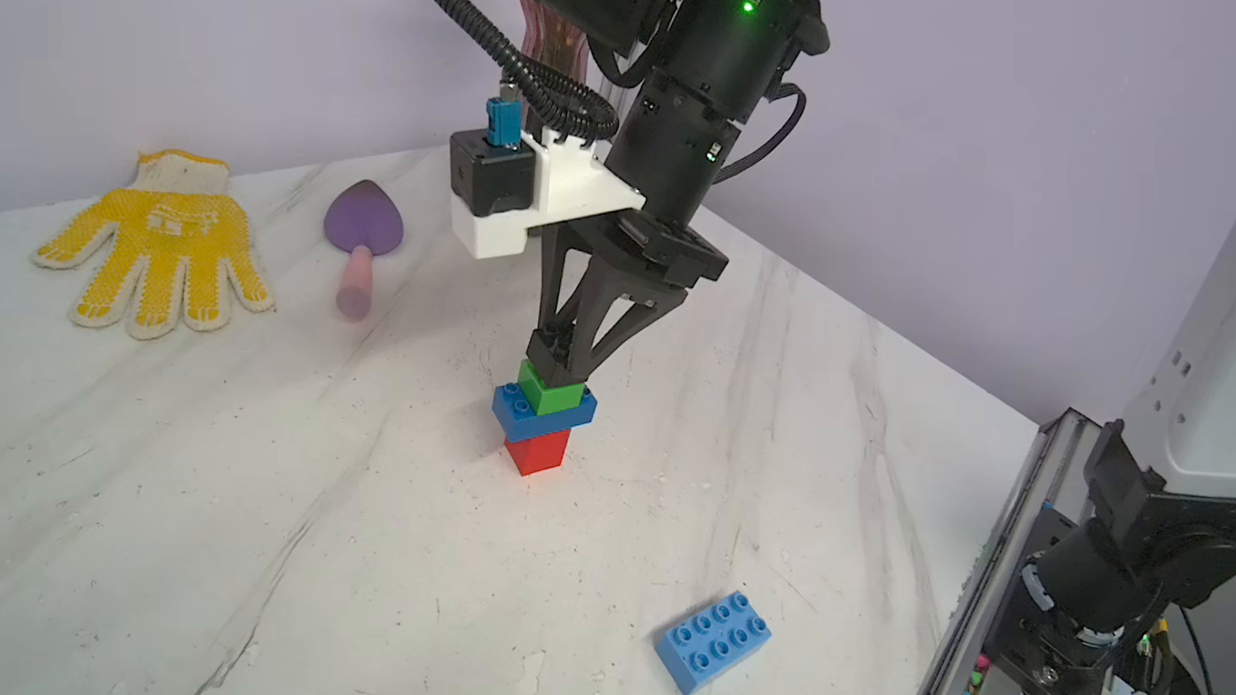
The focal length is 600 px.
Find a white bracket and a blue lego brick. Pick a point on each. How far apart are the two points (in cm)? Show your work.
White bracket: pixel (579, 190), depth ≈ 28.7 cm
Blue lego brick: pixel (709, 641), depth ≈ 35.2 cm
Difference across the image ≈ 23.8 cm
Depth difference = 35.2 - 28.7 = 6.5 cm
Total distance = √(difference across the image² + depth difference²) = √(23.8² + 6.5²) = 24.7 cm
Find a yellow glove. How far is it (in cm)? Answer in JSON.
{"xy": [176, 224], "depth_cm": 50.8}
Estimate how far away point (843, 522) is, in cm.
47.3
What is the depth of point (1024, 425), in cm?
64.2
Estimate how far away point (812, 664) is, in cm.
38.0
